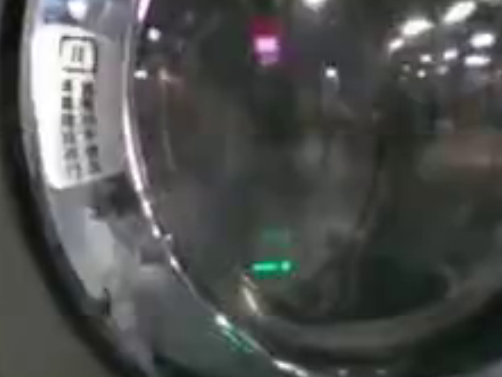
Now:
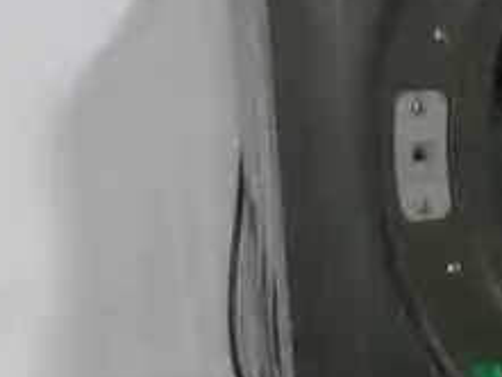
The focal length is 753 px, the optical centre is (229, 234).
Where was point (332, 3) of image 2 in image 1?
out of view
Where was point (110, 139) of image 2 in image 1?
out of view
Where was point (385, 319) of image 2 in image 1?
[24, 262]
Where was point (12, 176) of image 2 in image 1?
out of view
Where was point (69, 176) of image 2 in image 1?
out of view
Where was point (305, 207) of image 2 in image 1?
out of view
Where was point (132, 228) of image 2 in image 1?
out of view
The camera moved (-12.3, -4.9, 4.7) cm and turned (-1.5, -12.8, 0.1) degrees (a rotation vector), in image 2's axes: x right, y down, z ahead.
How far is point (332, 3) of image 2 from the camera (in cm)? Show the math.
Match in image 1: out of view, so can't triangulate
Estimated depth ≈ 46.1 cm
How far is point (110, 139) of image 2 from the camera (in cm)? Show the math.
Match in image 1: out of view, so can't triangulate
Estimated depth ≈ 121.8 cm
